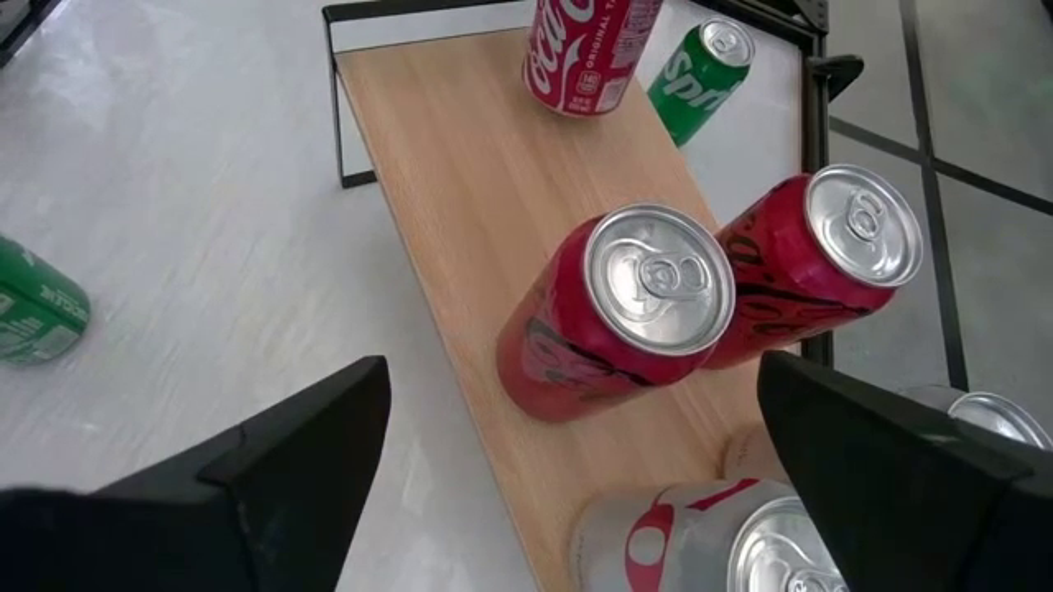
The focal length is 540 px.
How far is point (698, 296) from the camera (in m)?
0.18
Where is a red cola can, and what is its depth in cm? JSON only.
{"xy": [616, 326], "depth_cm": 16.3}
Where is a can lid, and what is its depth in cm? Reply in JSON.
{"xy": [660, 280], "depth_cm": 17.4}
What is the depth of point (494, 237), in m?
0.31
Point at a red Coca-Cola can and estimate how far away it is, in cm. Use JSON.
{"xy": [589, 33], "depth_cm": 28.4}
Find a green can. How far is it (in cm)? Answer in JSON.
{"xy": [703, 73], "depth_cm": 45.4}
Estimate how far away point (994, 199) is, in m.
1.95
